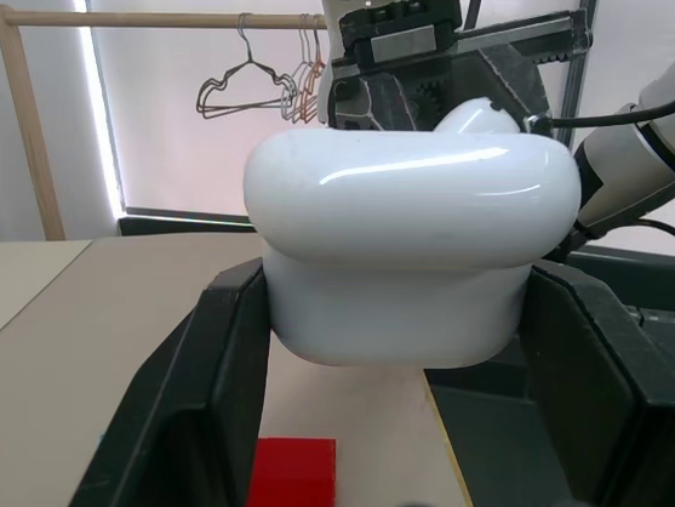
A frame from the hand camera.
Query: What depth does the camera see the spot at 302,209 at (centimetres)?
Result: Close to 7.4 centimetres.
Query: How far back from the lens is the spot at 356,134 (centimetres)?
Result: That's 8.0 centimetres.
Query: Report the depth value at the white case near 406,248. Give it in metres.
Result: Somewhere near 0.076 metres.
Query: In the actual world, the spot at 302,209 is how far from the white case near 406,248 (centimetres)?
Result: About 1.8 centimetres apart.
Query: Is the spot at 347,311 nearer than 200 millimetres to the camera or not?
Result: Yes.
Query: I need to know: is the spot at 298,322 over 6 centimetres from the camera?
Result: Yes.
